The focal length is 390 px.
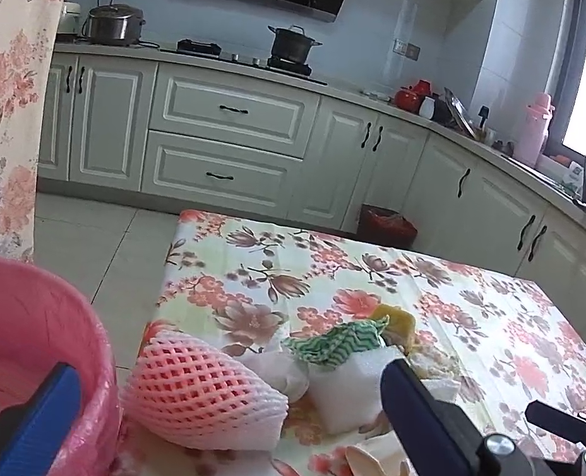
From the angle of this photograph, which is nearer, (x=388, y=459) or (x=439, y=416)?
(x=439, y=416)

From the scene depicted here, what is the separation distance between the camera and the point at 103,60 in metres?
1.473

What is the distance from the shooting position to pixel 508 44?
5.753 feet

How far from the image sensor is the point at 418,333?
1.605ft

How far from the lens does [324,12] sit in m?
1.990

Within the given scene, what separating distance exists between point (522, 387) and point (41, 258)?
155.7 centimetres

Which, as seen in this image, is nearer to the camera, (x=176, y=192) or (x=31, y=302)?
(x=31, y=302)

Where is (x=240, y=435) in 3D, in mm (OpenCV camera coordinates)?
(-32, 133, 238)

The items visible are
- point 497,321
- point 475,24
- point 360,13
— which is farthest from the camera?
point 360,13

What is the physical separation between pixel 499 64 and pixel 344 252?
188.1 cm

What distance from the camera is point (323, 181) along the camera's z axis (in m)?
1.903

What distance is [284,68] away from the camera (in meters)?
1.837

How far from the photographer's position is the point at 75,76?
4.838 ft

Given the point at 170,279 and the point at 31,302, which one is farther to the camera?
the point at 170,279

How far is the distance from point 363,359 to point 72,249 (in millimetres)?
1464

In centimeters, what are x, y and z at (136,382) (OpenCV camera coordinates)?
(-11.0, 10.4, 24.8)

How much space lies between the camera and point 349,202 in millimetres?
1975

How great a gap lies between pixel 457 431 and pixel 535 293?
0.863m

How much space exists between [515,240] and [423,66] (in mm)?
1502

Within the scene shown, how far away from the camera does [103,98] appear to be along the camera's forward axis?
155.2 cm

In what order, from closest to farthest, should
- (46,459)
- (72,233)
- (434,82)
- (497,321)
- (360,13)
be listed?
1. (46,459)
2. (497,321)
3. (72,233)
4. (360,13)
5. (434,82)

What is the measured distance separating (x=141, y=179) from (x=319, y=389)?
167.5 cm

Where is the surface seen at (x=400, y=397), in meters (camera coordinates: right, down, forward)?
(0.032, 0.044, 0.101)
